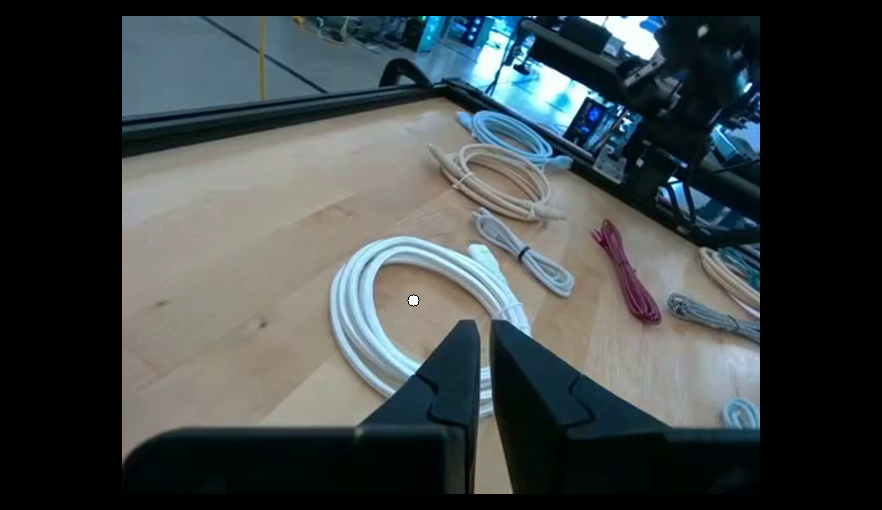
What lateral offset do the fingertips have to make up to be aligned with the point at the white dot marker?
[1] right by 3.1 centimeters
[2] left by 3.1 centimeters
[2]
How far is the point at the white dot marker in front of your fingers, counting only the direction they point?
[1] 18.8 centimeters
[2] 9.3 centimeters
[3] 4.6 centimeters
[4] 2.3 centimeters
[1]
